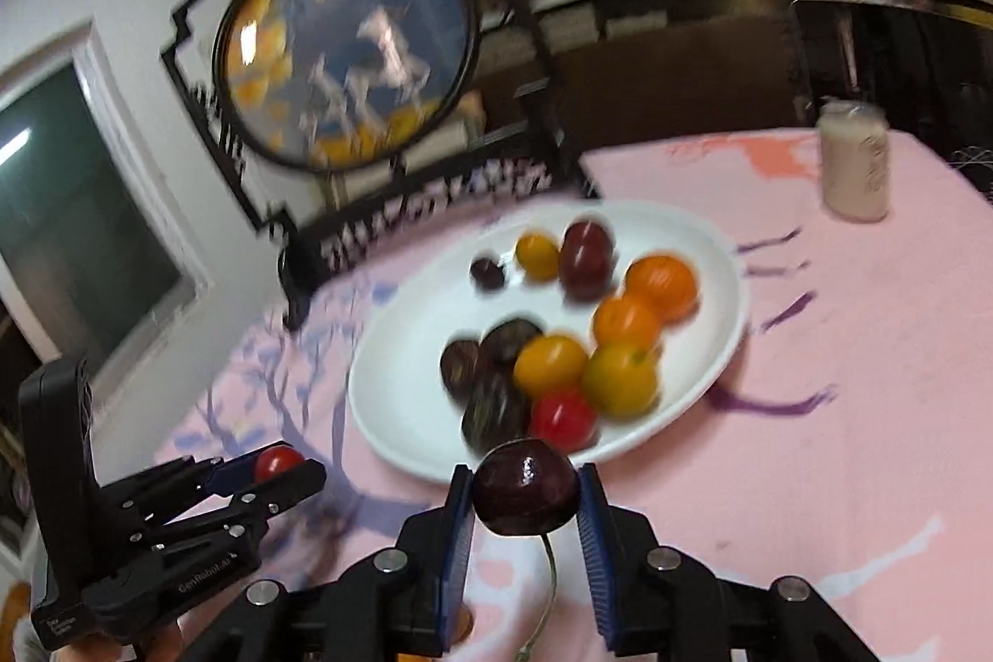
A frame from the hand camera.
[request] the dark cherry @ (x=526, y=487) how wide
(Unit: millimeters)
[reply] 30 millimeters
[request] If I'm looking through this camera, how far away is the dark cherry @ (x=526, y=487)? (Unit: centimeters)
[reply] 11.3 centimeters
